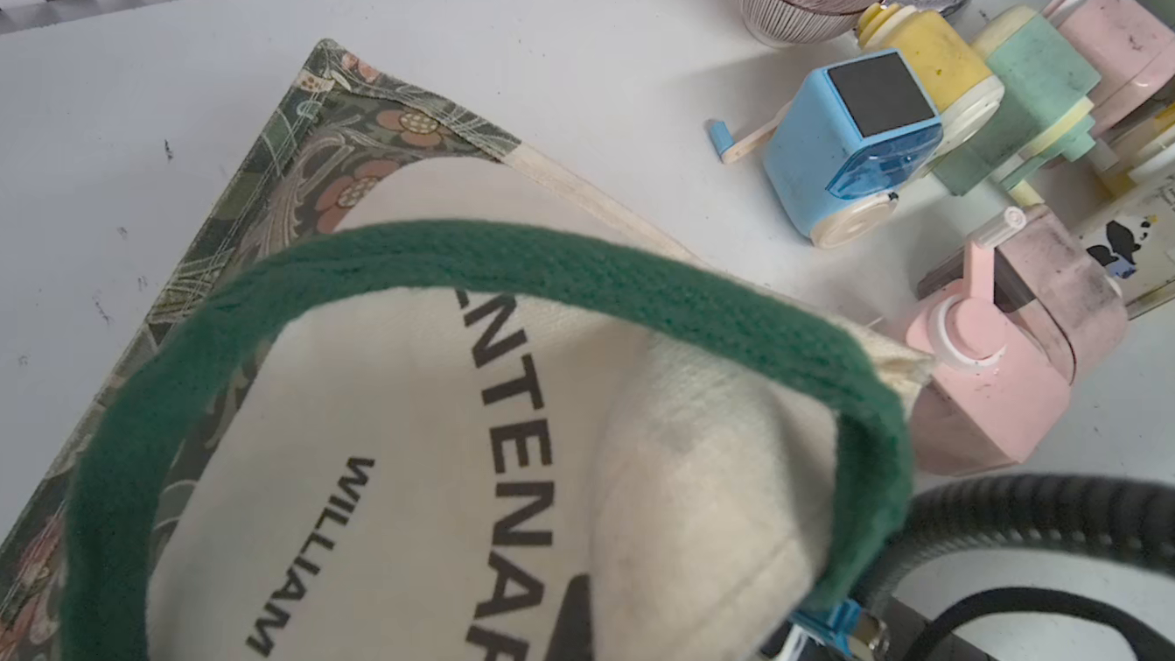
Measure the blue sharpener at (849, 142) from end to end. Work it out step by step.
Physical size: about 9.5 cm
Endpoints: (808, 75), (892, 212)
Size in the image = sqrt((892 - 808)^2 + (212 - 75)^2) = 161 px
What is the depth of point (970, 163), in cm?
37.5
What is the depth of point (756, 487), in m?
0.08
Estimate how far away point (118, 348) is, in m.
0.32
